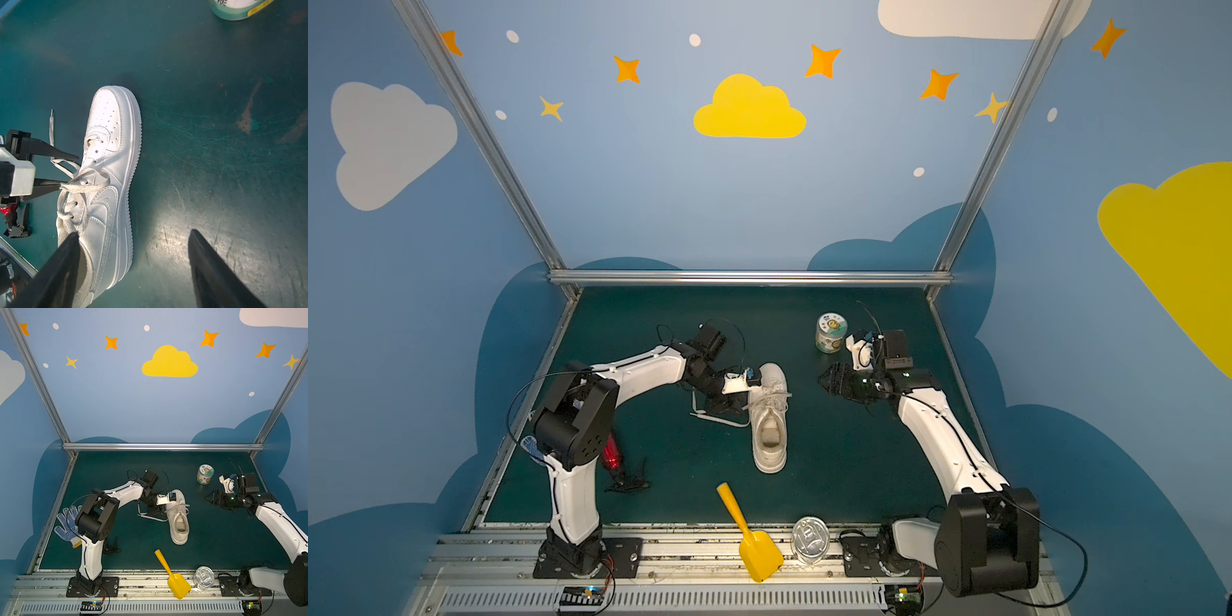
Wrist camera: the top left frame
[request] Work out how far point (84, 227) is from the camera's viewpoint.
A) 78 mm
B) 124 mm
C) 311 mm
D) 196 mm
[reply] D)
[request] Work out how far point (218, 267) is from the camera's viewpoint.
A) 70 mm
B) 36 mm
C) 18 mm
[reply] A)
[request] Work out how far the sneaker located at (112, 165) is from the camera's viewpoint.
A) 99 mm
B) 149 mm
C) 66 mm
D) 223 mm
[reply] D)
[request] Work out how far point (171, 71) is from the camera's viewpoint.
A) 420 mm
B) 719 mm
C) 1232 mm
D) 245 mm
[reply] D)
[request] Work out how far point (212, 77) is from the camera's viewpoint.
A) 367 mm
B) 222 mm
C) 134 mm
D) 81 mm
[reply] B)
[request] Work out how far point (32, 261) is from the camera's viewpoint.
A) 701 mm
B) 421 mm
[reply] B)
